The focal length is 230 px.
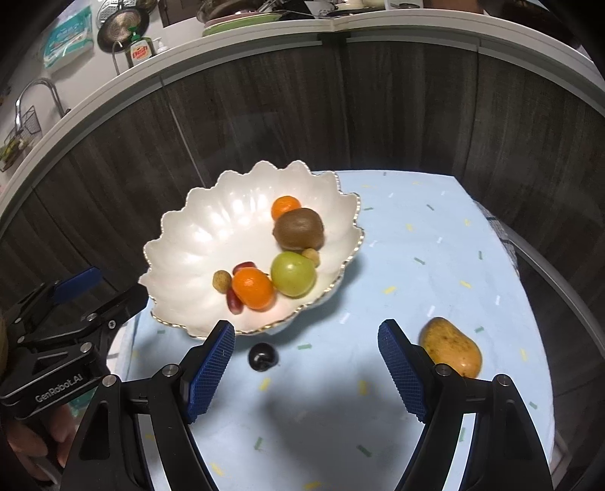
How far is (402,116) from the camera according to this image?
0.423 m

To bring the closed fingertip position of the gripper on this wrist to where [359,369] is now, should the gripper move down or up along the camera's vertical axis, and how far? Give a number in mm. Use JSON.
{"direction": "down", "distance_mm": 68}

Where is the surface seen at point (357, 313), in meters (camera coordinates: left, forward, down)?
(-0.056, 0.243, 0.057)

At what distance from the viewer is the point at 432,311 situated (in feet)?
0.736

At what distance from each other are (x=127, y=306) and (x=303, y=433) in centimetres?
17.8

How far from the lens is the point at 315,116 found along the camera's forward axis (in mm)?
544

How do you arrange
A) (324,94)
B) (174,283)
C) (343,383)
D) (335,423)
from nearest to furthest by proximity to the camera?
(335,423) → (343,383) → (174,283) → (324,94)

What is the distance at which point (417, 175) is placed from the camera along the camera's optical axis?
15.18 inches

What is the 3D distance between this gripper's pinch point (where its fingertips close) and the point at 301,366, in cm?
11.0

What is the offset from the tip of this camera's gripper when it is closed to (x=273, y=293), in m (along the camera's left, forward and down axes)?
(0.035, 0.115, -0.001)

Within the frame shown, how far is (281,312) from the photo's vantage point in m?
0.242

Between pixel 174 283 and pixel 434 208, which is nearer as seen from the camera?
pixel 174 283

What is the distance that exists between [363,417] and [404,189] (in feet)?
1.143

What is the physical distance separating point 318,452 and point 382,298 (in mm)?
175

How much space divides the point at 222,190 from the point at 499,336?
17.14 inches

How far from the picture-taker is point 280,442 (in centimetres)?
16.5

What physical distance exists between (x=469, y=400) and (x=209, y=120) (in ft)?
1.895

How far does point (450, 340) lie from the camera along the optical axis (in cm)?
17.1

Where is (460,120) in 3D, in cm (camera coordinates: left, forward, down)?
(-28.9, 30.6, -26.2)

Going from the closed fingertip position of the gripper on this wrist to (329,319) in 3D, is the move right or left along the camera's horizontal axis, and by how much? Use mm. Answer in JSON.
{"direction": "right", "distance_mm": 25}

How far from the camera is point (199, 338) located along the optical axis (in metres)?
0.173

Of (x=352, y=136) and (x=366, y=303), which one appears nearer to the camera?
(x=366, y=303)

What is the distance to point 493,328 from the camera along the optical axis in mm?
189

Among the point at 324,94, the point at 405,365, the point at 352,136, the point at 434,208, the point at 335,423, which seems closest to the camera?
the point at 405,365

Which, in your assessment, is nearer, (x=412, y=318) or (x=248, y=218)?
(x=412, y=318)

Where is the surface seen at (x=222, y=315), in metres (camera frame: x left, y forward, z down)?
(0.096, 0.252, 0.064)

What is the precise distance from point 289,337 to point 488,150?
45.1 centimetres
